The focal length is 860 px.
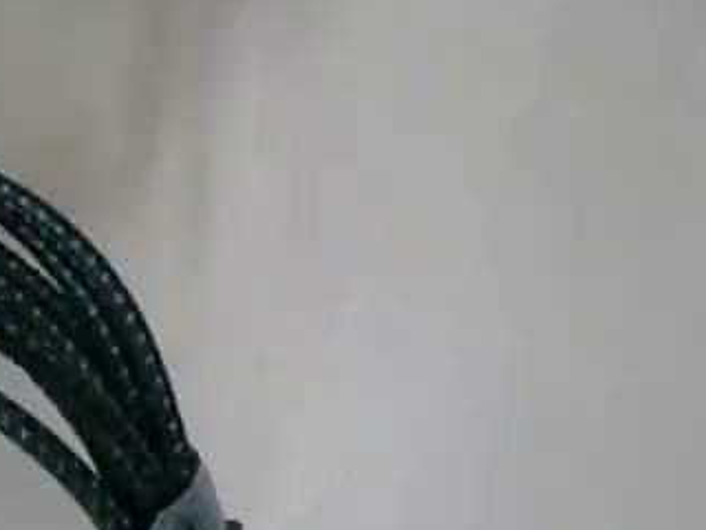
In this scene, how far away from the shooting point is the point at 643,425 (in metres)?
0.37

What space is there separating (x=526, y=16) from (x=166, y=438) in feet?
0.76

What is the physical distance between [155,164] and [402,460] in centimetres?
16.2

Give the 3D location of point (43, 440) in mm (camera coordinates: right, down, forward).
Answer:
(-53, 30, 140)

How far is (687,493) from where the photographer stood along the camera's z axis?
1.258 feet

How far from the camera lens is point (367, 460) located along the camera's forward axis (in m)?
0.37

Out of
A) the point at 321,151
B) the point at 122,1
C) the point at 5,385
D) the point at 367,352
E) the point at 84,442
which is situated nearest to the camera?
the point at 84,442

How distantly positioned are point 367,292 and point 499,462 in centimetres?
9.6

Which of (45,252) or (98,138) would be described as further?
(98,138)

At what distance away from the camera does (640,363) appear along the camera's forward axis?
364 mm

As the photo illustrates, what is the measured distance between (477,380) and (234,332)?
0.10 m

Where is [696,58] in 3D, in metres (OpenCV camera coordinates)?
(0.121, -0.074, 0.329)

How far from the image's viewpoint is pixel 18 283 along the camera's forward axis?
133 mm

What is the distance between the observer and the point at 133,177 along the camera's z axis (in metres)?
0.32

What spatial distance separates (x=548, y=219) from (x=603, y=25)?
0.07m

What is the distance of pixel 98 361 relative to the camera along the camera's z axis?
0.453 feet

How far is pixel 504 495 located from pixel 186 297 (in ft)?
0.53

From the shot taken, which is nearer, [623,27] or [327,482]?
[623,27]

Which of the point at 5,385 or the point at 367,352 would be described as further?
the point at 367,352

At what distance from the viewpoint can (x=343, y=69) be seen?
31.9 centimetres

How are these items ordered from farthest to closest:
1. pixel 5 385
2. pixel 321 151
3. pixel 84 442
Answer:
pixel 321 151, pixel 5 385, pixel 84 442

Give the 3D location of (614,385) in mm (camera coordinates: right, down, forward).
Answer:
(105, 49, 367)

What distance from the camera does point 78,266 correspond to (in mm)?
138
